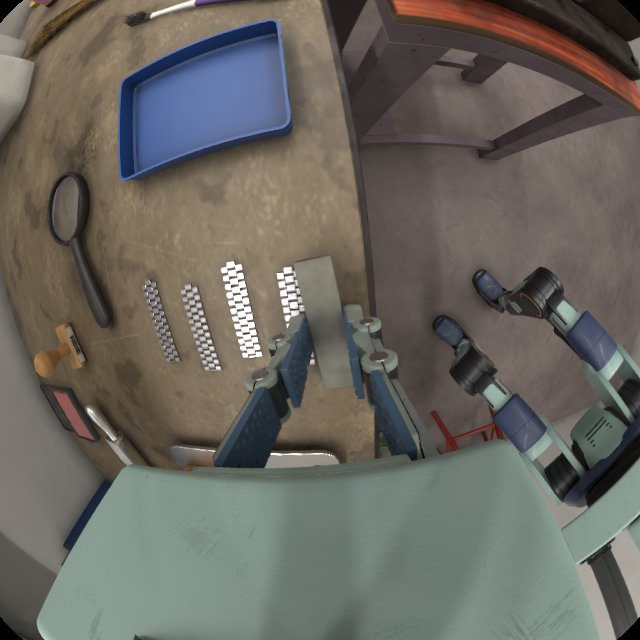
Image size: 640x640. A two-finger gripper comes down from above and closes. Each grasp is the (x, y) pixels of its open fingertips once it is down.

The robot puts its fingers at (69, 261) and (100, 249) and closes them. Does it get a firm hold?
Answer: Yes

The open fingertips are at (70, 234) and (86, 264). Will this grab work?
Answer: No

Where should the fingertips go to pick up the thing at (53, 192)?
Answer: [[68, 253], [88, 244]]

